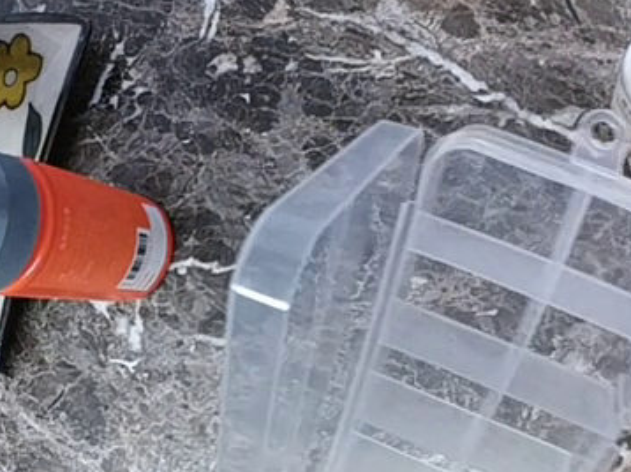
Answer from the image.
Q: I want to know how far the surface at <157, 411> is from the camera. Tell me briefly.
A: Measured from the camera, the surface at <157, 411> is 26.4 cm away.
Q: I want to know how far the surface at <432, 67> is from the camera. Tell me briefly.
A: Measured from the camera, the surface at <432, 67> is 24.8 cm away.
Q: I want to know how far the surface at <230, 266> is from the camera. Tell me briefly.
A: Measured from the camera, the surface at <230, 266> is 26.3 cm away.
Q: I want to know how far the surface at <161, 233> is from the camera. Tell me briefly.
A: Measured from the camera, the surface at <161, 233> is 26.2 cm away.
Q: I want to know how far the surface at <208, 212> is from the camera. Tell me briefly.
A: Measured from the camera, the surface at <208, 212> is 27.1 cm away.
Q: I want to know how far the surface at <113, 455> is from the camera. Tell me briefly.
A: Measured from the camera, the surface at <113, 455> is 26.8 cm away.
